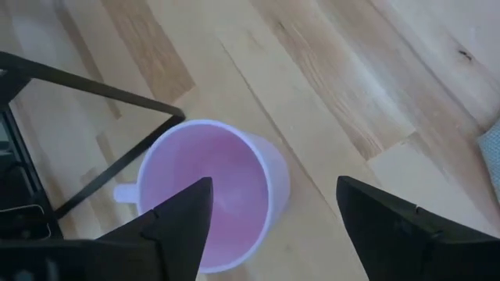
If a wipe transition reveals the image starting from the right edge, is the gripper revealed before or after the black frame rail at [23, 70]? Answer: Before
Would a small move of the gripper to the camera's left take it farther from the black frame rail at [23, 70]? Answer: No
